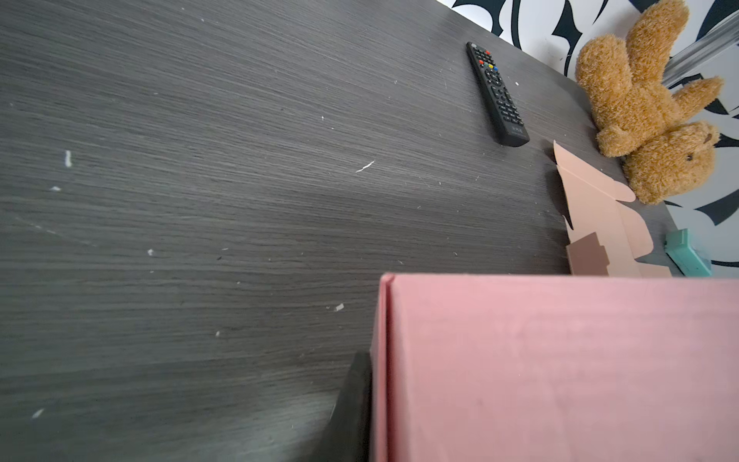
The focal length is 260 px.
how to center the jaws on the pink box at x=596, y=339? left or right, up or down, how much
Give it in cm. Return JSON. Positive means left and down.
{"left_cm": -5.1, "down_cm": -3.8}
